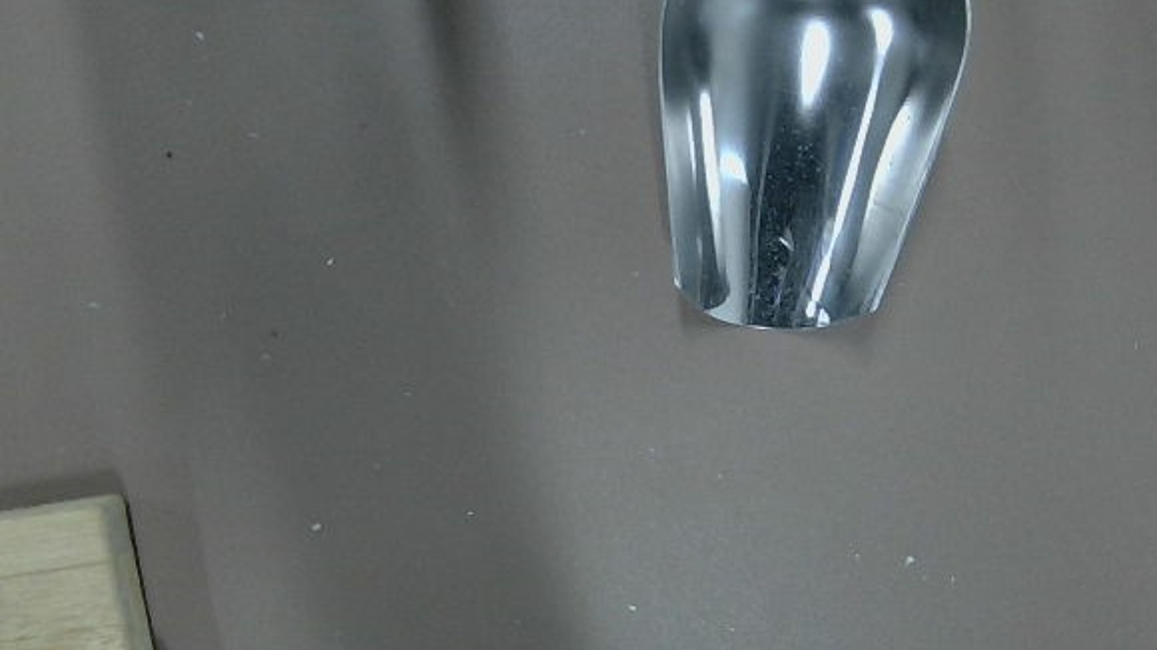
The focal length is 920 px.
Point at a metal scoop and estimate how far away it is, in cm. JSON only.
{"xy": [818, 22], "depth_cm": 29.7}
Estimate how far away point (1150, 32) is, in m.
0.33
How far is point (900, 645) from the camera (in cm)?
34.2
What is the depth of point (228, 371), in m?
0.33
